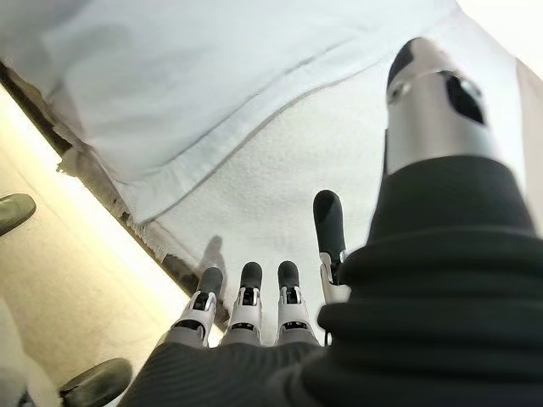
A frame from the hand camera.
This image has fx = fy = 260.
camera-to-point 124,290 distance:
53 cm.
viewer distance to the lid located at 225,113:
No lid in this image.
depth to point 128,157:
36 cm.
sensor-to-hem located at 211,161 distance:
34 cm.
